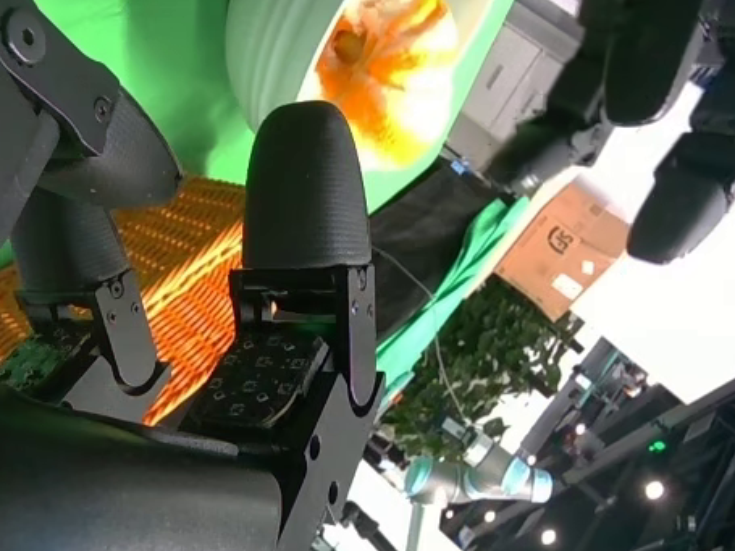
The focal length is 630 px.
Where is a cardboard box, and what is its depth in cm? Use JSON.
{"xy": [572, 238], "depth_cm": 215.6}
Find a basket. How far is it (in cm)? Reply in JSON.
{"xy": [181, 244], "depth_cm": 37.2}
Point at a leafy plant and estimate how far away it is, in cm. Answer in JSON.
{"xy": [501, 349], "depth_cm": 404.9}
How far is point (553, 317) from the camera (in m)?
2.356
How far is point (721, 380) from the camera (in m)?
2.433
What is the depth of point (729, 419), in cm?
439.4
